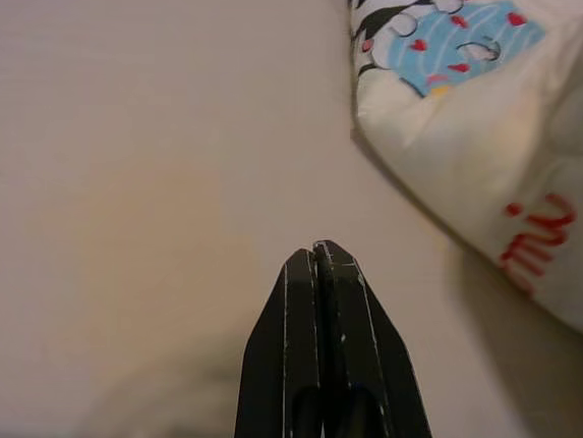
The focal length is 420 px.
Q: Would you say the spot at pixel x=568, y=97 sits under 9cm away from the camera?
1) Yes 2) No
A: 2)
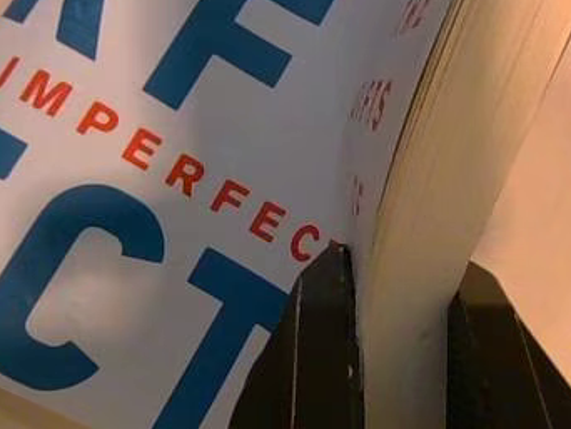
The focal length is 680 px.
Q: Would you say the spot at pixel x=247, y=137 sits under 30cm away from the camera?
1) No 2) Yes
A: 2)
